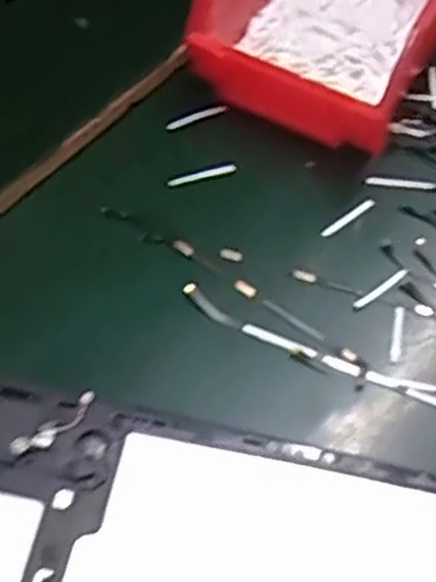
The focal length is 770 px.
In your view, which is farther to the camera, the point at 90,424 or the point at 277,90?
the point at 277,90

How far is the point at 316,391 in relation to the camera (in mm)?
308

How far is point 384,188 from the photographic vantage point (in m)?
0.368

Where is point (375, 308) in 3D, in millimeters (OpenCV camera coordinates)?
(68, 8, 328)

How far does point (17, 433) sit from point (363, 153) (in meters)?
0.216

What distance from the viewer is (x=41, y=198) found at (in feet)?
1.154

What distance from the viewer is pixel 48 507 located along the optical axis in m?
0.225

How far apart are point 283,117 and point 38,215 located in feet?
0.405

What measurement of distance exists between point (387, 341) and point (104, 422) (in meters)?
0.136

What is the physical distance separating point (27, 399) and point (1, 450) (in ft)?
0.059

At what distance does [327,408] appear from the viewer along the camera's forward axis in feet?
0.999

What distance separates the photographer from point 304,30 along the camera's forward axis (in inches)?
15.69

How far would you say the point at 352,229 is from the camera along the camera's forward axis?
35.5cm

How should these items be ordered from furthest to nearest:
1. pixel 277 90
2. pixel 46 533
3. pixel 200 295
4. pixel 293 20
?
1. pixel 293 20
2. pixel 277 90
3. pixel 200 295
4. pixel 46 533

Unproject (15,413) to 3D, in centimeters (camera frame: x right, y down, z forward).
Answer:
(-6.3, 3.8, 23.8)

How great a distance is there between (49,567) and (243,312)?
0.470 ft

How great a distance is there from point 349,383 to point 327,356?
1.5 centimetres

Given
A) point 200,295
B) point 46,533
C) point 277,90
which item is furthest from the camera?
point 277,90

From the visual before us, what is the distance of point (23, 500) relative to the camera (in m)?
0.226

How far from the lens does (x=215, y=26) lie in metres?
0.393

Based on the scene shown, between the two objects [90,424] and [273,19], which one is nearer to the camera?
[90,424]

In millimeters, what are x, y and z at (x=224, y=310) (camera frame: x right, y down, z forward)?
(3, 9, 326)

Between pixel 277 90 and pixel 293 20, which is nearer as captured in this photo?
pixel 277 90
